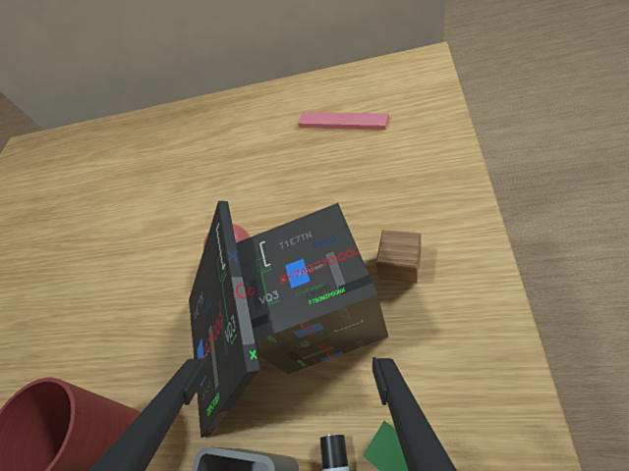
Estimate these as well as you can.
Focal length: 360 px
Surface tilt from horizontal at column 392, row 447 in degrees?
0
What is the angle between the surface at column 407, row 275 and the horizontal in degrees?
90
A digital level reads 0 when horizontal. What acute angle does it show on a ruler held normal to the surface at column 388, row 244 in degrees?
90
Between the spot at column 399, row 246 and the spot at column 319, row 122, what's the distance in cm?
25
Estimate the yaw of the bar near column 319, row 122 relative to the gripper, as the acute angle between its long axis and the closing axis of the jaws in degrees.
18
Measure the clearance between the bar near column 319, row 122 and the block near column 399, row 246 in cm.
18
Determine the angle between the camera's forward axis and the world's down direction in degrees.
35
